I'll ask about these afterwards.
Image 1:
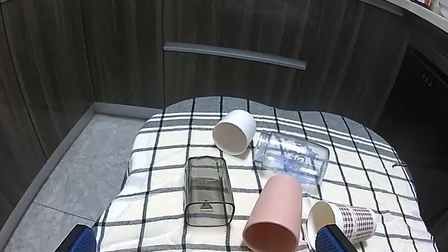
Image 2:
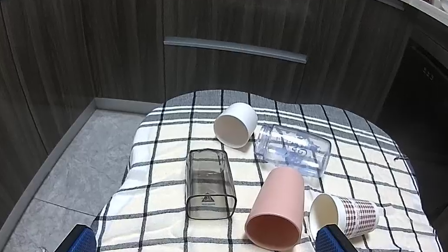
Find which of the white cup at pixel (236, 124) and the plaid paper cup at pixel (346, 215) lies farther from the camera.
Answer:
Depth comparison of the white cup at pixel (236, 124) and the plaid paper cup at pixel (346, 215): the farther is the white cup.
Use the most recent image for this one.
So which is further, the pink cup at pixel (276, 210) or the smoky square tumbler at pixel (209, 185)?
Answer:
In terms of distance to the camera, between the pink cup at pixel (276, 210) and the smoky square tumbler at pixel (209, 185) the larger belongs to the smoky square tumbler.
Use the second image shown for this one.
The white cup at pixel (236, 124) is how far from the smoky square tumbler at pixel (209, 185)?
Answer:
Taking depth into account, the smoky square tumbler at pixel (209, 185) and the white cup at pixel (236, 124) are 11 cm apart.
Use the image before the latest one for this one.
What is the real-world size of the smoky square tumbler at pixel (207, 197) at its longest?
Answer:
In the real world, the longest dimension of the smoky square tumbler at pixel (207, 197) is about 11 cm.
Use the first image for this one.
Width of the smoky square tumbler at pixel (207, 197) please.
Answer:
The width across the smoky square tumbler at pixel (207, 197) works out to 7 cm.
